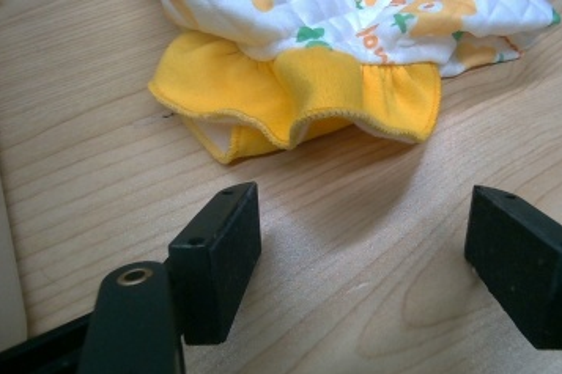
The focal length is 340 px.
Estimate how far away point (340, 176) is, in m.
0.120
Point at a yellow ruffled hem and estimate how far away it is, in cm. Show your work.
Location: (255, 106)
Endpoints: (152, 90), (433, 125)
Apparent span = sqrt((433 - 152)**2 + (125 - 90)**2) = 283 px
Physical span ~ 9.9 cm
Depth = focal length * physical span / apparent span = 340 * 9.9 / 283 = 11.9 cm
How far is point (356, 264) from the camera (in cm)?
10.5
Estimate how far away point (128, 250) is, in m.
0.106
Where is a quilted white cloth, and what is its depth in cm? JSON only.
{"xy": [462, 35], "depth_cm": 12.7}
